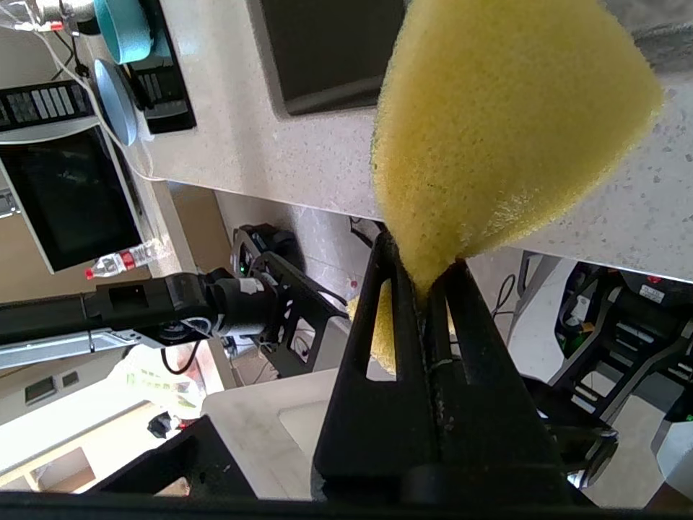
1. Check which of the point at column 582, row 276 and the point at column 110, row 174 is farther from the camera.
The point at column 110, row 174
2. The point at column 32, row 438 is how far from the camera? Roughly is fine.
301 centimetres
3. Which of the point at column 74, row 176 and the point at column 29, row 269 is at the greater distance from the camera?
The point at column 29, row 269
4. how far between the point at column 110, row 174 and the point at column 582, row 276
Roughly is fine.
132 centimetres
